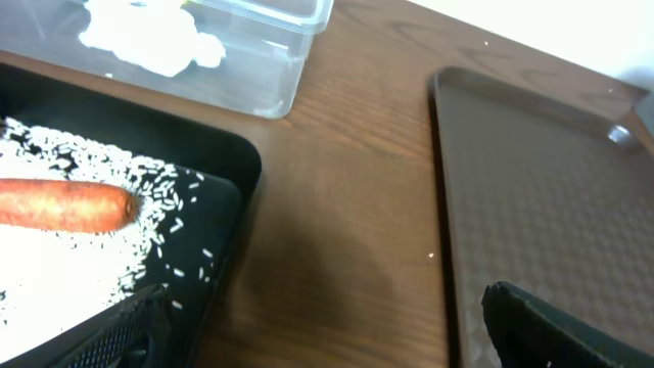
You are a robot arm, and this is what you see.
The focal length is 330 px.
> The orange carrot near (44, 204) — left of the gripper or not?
yes
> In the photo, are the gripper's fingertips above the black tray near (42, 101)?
no
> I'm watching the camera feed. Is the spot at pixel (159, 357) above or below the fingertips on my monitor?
below
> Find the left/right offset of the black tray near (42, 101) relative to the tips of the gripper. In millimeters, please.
185 millimeters to the left
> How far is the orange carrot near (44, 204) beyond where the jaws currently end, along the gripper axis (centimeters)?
8 centimeters
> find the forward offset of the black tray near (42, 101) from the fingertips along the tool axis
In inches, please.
6 inches
